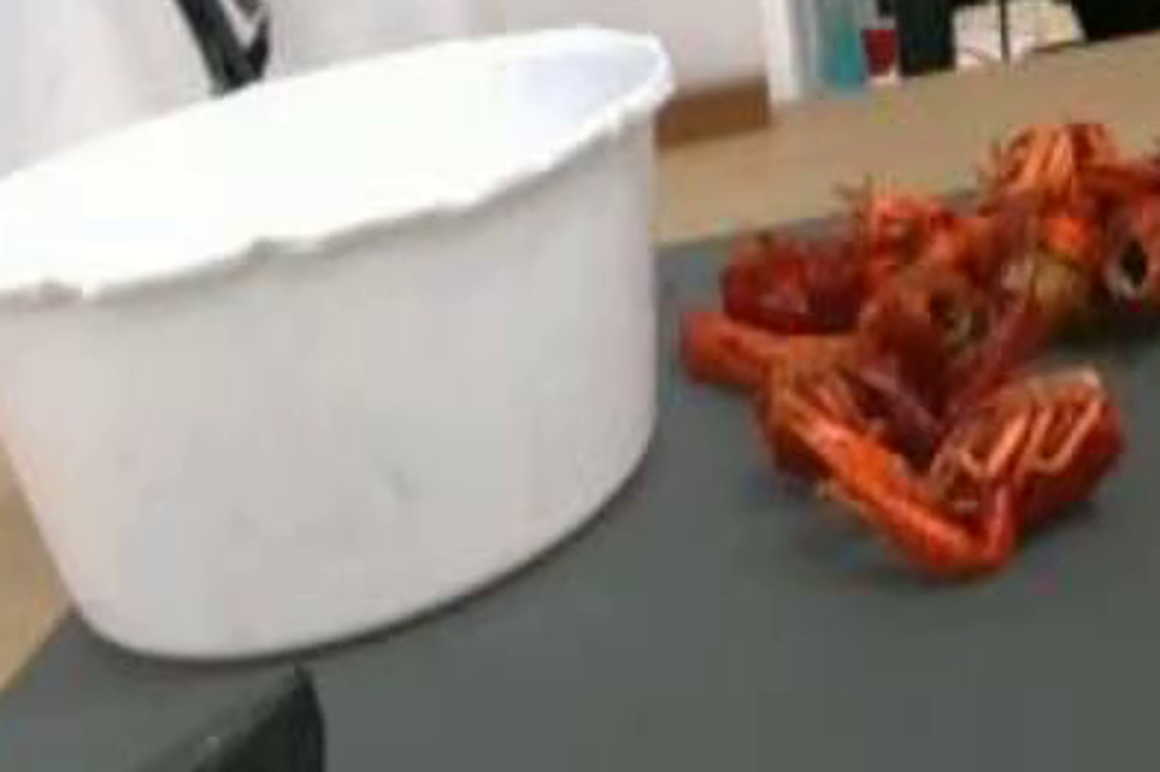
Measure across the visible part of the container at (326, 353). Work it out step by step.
Actual span ≈ 18.0 cm
Edge pixels: (9, 456), (651, 249)
Span in pixels = √((651 - 9)² + (456 - 249)²) = 675 px
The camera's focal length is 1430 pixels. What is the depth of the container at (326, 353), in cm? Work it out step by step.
Distance from the camera = focal length · actual span / span in pixels = 1430 · 18.0 / 675 = 38.1 cm
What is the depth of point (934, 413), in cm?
41.4
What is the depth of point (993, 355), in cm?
40.8
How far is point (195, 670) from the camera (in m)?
0.392
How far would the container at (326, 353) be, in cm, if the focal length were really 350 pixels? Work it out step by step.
Distance from the camera = focal length · actual span / span in pixels = 350 · 18.0 / 675 = 9.3 cm
